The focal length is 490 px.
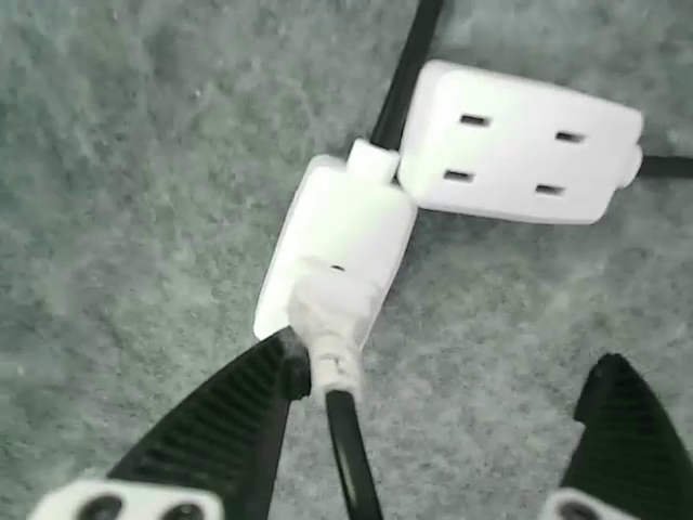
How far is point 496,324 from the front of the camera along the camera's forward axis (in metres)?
0.152

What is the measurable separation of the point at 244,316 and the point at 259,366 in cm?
4.2

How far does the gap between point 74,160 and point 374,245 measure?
0.269 ft

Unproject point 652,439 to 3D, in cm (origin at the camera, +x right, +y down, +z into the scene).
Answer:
(5.4, 3.3, 8.9)

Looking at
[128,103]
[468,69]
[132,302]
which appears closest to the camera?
[468,69]

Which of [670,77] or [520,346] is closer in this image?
[670,77]

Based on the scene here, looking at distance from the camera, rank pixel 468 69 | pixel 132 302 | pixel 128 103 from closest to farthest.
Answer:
pixel 468 69 < pixel 128 103 < pixel 132 302

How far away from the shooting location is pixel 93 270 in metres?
0.144

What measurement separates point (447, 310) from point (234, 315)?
66mm

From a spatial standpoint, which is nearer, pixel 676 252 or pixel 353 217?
pixel 353 217

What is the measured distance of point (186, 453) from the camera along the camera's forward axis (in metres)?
0.085

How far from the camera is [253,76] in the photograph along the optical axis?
0.119 metres

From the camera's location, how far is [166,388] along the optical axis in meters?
0.165

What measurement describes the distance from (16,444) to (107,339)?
0.066 m

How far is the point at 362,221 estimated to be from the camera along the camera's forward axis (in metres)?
0.118

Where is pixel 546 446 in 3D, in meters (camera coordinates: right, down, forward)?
(0.068, 0.067, 0.177)

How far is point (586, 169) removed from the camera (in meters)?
0.109

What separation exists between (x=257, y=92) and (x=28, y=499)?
0.188 metres

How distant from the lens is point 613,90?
12.0 cm

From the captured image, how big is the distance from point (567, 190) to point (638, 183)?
0.110 feet

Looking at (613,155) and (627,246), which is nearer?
(613,155)

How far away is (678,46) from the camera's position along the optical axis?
115 mm

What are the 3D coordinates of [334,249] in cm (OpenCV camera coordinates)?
(-0.6, -0.3, 12.2)
